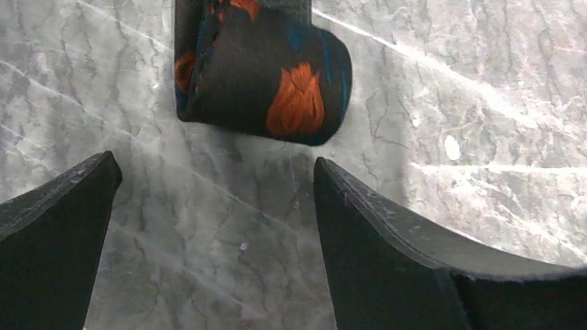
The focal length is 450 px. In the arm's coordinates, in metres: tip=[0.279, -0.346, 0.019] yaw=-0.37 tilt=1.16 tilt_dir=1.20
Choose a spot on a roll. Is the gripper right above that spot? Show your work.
Roll: pixel (265, 76)
Where the gripper would land: (214, 170)
Error right in the image ≈ 0.015 m
Error up in the image ≈ 0.021 m
Image right, in the arm's axes = (cos(yaw), sin(yaw)) = (cos(-0.37), sin(-0.37)) = (0.932, -0.362)
Image up, in the arm's axes = (-sin(yaw), cos(yaw)) = (0.362, 0.932)
Move = error right · image right + error up · image up = 0.015 · (0.932, -0.362) + 0.021 · (0.362, 0.932) = (0.022, 0.014) m
Goal = tip + move = (0.279, -0.346) + (0.022, 0.014) = (0.301, -0.332) m
Length of the move = √(0.022² + 0.014²) = 0.026 m
Lined up (within 0.02 m)? 0.026 ≥ 0.02, so no
